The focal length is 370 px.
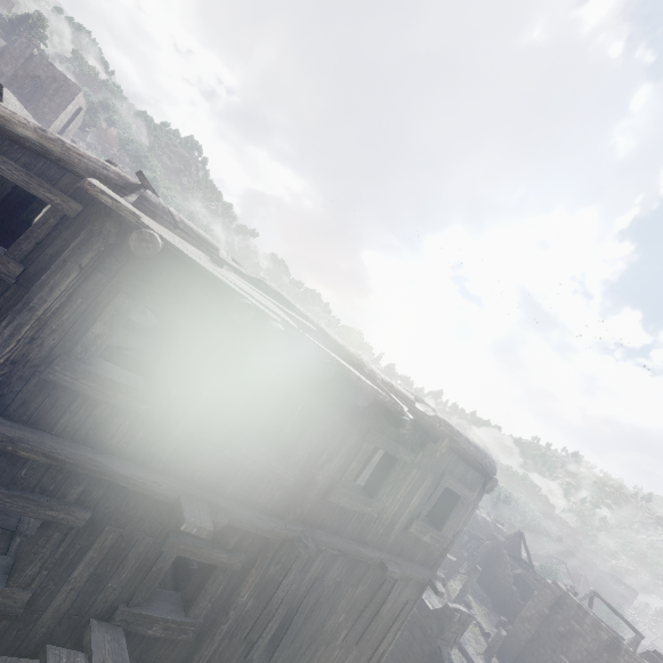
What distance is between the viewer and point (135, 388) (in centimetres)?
446

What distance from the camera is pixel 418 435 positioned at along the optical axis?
7.03 meters

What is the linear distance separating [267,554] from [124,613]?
6.71 feet

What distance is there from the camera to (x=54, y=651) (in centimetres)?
396

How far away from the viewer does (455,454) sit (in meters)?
7.67

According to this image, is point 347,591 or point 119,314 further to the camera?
point 347,591

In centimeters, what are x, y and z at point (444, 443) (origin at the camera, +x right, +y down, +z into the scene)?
(228, 227, 728)

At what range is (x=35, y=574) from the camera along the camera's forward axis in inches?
173

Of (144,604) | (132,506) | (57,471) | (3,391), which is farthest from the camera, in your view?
(144,604)

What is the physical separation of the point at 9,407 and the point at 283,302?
3.28m

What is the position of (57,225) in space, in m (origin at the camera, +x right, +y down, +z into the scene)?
(-4.18, -1.61, 5.67)

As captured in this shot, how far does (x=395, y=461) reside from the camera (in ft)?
22.6

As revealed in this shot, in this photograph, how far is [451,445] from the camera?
24.4 feet

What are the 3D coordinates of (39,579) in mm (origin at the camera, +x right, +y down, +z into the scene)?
(-3585, 3049, 4450)

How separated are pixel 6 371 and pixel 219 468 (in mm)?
2775

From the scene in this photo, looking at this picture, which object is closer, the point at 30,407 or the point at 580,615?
the point at 30,407

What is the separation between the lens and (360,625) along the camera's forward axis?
7465mm

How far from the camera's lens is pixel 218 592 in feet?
18.7

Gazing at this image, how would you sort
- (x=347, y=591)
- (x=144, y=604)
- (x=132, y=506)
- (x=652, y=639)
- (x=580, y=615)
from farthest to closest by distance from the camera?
(x=652, y=639)
(x=580, y=615)
(x=347, y=591)
(x=144, y=604)
(x=132, y=506)

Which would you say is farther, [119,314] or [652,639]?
[652,639]

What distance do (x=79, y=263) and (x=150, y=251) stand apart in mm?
1377

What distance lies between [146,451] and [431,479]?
216 inches

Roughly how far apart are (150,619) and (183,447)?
102 inches
